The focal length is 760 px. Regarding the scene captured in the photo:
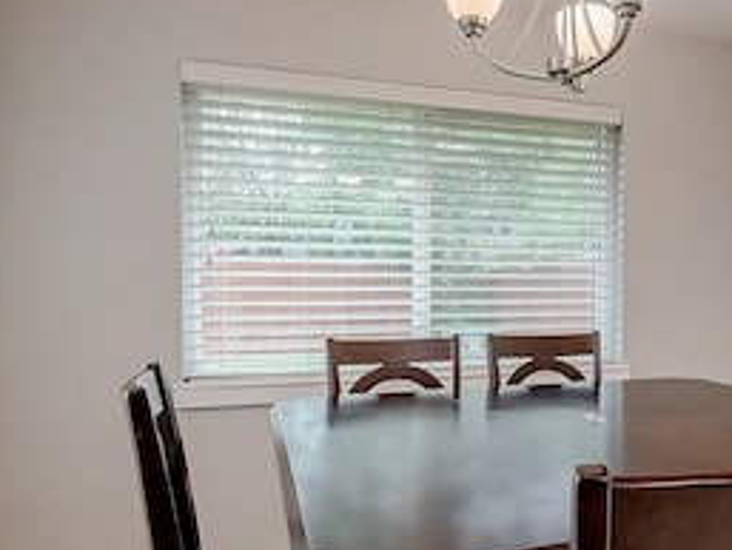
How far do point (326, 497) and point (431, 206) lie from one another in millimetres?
2008

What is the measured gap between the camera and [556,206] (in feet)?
10.5

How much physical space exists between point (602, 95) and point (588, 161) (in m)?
0.29

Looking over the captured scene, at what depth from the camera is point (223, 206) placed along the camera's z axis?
9.83ft

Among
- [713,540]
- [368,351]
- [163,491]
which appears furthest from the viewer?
[368,351]

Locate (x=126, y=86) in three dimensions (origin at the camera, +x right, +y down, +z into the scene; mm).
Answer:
(-763, -635, 2928)

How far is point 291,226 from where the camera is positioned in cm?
303

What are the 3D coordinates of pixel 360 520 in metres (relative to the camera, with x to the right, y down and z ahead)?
(0.00, 0.35, 1.10)

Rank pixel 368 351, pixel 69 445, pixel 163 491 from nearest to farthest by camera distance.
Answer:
pixel 163 491
pixel 368 351
pixel 69 445

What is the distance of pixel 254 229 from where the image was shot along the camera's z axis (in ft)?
9.89

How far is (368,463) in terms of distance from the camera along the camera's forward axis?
4.74 ft

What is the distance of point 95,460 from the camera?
287 cm

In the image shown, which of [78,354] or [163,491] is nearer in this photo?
[163,491]

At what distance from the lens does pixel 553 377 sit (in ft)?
10.3

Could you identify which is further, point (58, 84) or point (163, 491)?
point (58, 84)

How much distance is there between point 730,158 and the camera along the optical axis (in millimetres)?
3273

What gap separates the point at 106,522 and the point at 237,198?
1.20m

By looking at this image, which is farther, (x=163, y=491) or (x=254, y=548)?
(x=254, y=548)

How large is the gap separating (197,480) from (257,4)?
172cm

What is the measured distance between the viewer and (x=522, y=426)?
5.62 ft

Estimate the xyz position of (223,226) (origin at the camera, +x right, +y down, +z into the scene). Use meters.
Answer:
(-0.47, -0.17, 3.00)

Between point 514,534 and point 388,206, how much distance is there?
219 centimetres

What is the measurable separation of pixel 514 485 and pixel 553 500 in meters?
0.11
